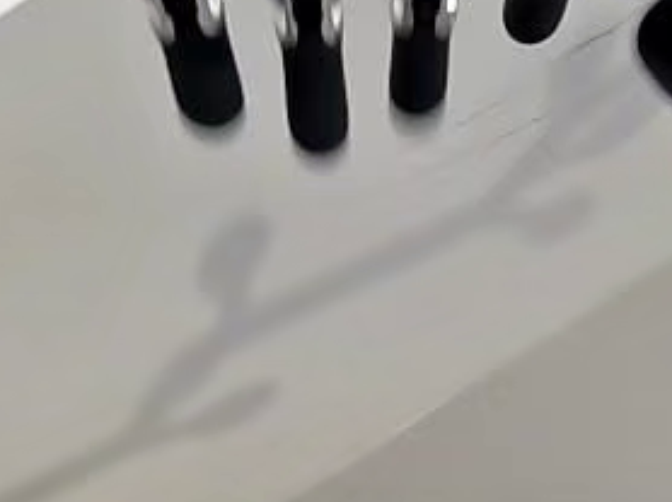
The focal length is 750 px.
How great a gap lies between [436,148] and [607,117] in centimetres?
12.6

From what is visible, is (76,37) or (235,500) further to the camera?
(235,500)

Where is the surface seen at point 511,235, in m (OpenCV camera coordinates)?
(0.120, -0.011, 0.509)

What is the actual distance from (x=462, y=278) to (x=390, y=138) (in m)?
0.139

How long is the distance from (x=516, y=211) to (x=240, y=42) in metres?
0.228

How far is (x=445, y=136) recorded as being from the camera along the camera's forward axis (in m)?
0.436

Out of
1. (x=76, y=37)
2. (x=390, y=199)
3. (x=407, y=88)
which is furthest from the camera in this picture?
(x=390, y=199)

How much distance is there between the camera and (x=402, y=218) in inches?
18.20

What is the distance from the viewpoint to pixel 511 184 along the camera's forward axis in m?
0.478

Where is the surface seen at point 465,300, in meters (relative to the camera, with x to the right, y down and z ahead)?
(0.093, 0.035, 0.535)

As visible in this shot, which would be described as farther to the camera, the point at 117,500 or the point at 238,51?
the point at 117,500

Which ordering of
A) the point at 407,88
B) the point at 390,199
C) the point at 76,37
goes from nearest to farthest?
1. the point at 407,88
2. the point at 76,37
3. the point at 390,199

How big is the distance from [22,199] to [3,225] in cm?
1.7

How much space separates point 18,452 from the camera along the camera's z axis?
18.44 inches

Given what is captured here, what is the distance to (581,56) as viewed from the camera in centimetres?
43.5

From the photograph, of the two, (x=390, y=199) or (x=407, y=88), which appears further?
(x=390, y=199)

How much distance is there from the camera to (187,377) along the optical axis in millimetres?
479

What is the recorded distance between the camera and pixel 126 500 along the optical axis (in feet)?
1.741

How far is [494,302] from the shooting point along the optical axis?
1.806 feet

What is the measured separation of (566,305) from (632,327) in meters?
0.058

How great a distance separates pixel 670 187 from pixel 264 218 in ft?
1.047

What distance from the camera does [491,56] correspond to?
0.412 m

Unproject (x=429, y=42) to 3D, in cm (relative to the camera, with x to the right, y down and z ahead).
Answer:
(2.3, -5.2, 18.5)
